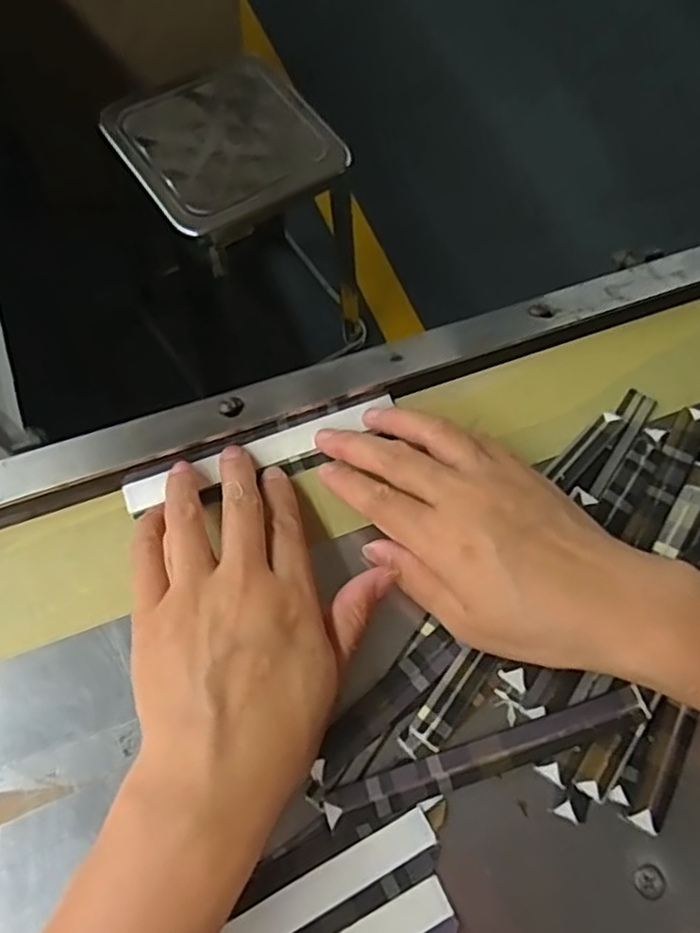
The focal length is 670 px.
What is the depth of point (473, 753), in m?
0.278
